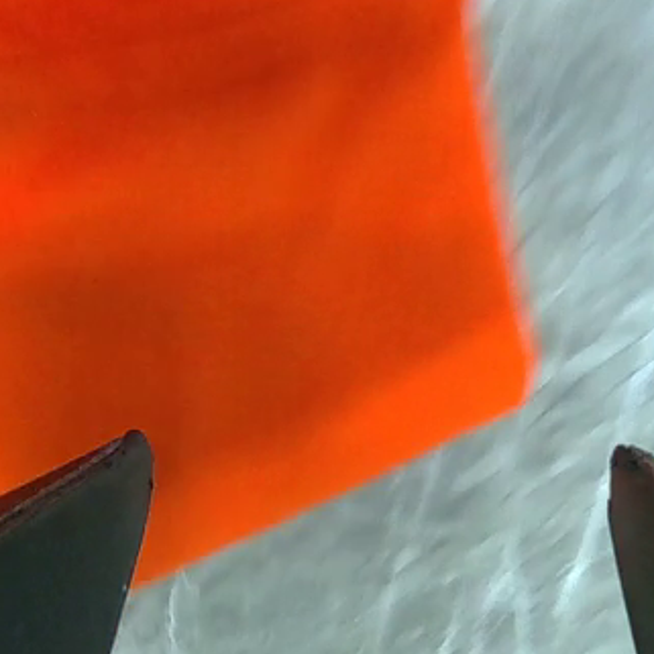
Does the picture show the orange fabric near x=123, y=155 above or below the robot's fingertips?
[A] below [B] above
B
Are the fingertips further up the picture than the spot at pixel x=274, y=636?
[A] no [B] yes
B
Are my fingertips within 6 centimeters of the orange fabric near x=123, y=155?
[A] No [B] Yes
A
